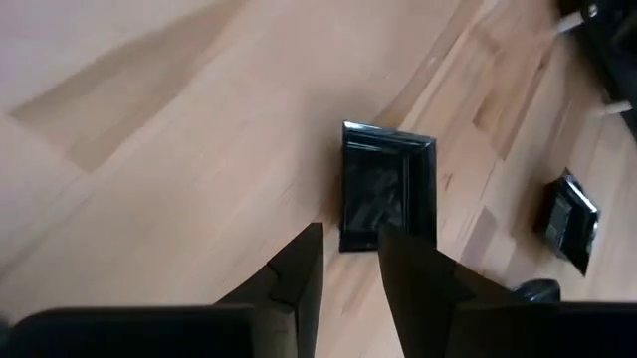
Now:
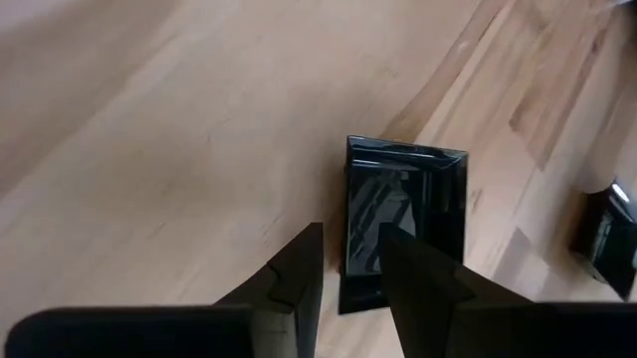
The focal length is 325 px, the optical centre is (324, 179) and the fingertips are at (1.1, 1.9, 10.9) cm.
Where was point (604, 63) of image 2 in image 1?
[552, 76]
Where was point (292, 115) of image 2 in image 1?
[302, 108]
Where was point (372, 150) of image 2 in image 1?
[363, 134]
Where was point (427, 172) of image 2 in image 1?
[405, 155]
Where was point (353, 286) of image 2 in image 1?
[350, 237]
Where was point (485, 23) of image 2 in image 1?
[448, 44]
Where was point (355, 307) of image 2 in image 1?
[355, 250]
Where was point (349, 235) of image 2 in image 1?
[347, 201]
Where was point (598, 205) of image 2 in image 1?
[552, 193]
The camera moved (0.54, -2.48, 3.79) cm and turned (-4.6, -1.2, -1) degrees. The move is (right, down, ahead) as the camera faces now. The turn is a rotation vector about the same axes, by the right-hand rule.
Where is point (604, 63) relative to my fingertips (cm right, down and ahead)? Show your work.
Match in image 1: (552, 76)
Lens distortion: small
Without the rotation = (552, 76) rotated by (4.6, 1.2, 1) degrees = (571, 49)
Disparity in x = 571 − 604 = -33 px
Pixels from centre = 571 − 324 = 247 px
Depth = (focal length × move right − pixels from centre × move ahead) ÷ disparity = (325 × 0.54 − 247 × 3.79) ÷ (-33) = (175.5 − 936.13) ÷ (-33) = -760.63 ÷ (-33) = 23.0 cm
Right of the camera ≈ 20.1 cm
Down from the camera ≈ -8.3 cm
From the fingertips = (right, down, depth) − fingertips = (20.1, -8.3, 23.0) − (1.1, 1.9, 10.9) = (19.0, -10.2, 12.1) cm
Between the fingers? no
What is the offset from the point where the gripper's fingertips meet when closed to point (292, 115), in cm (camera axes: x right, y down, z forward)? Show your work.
Match in image 1: (302, 108)
Lens distortion: small
Without the rotation = (302, 108) rotated by (4.6, 1.2, 1) degrees = (310, 80)
Disparity in y = 80 − 115 = -35 px
Pixels from centre = 80 − 179 = -99 px
Depth = (focal length × move down − pixels from centre × move ahead) ÷ disparity = (325 × (-2.48) − (-99) × 3.79) ÷ (-35) = (-806 − (-375.21)) ÷ (-35) = -430.79 ÷ (-35) = 12.3 cm
Right of the camera = (x − centre x) × depth ÷ focal length = (292 − 324) × 12.3 ÷ 325 = -1.2 cm
Down from the camera = (y − centre y) × depth ÷ focal length = (115 − 179) × 12.3 ÷ 325 = -2.4 cm
From the fingertips = (right, down, depth) − fingertips = (-1.2, -2.4, 12.3) − (1.1, 1.9, 10.9) = (-2.3, -4.3, 1.4) cm
Between the fingers? no
